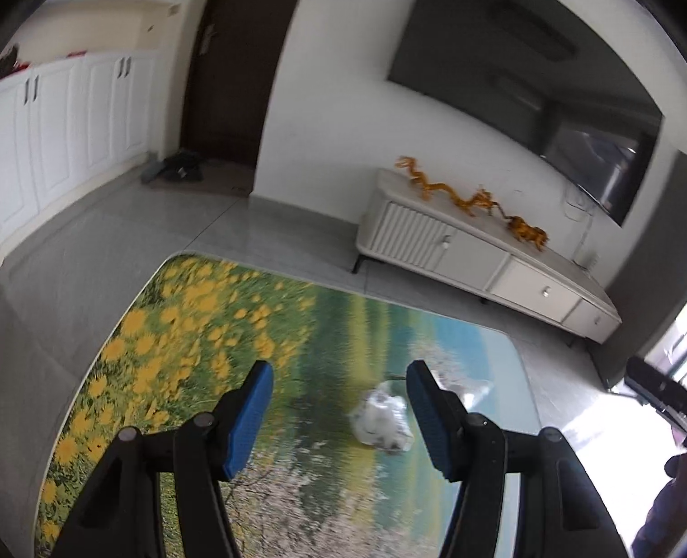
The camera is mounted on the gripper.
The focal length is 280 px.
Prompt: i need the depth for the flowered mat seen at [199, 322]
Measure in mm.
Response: 288

